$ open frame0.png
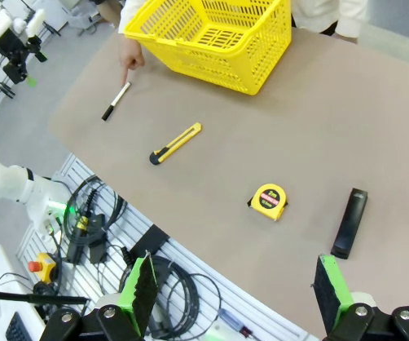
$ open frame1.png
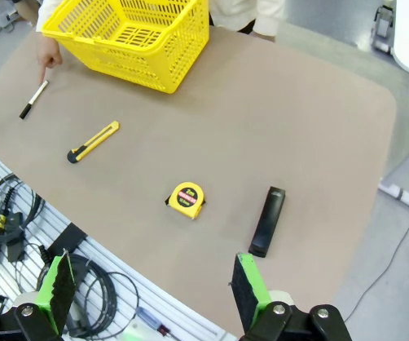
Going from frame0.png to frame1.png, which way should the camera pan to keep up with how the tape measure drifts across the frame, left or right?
left
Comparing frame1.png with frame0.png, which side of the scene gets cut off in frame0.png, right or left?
right
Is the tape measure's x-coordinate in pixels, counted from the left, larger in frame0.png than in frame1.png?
yes
